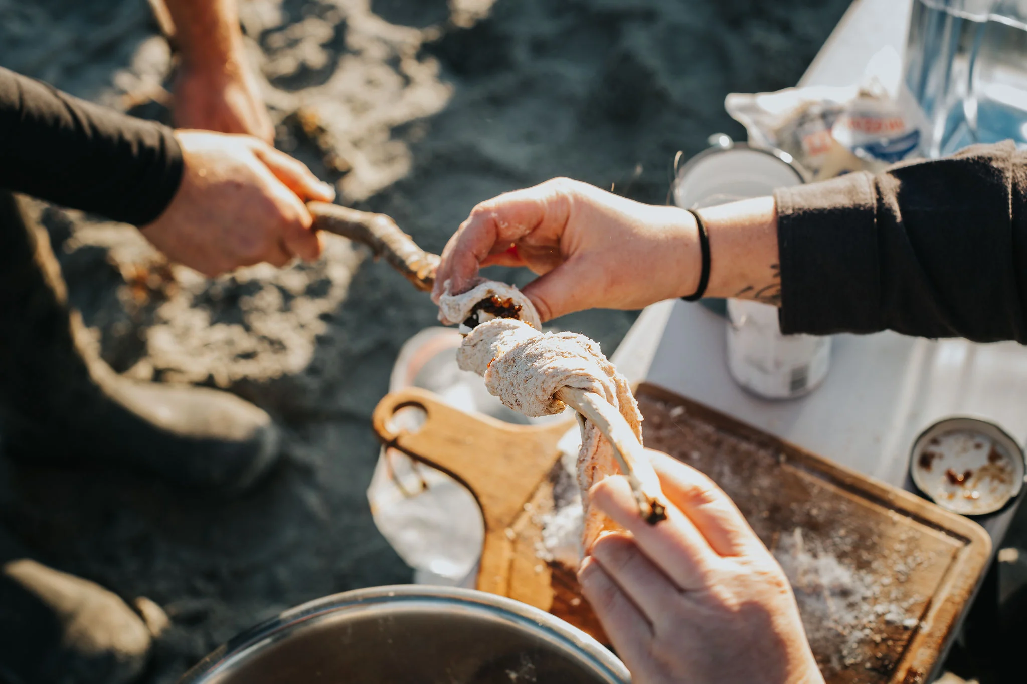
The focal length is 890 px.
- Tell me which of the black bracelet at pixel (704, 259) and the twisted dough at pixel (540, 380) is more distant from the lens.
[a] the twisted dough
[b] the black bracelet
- b
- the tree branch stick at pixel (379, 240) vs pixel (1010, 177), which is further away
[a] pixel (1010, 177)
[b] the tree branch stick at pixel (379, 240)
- b
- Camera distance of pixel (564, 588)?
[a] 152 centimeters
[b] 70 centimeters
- b
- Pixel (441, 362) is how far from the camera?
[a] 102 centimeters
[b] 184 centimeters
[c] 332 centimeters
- a
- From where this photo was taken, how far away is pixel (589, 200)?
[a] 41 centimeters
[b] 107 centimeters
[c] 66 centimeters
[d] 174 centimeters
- c
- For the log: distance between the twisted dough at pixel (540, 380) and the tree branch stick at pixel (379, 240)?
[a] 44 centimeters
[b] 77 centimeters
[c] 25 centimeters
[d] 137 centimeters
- c
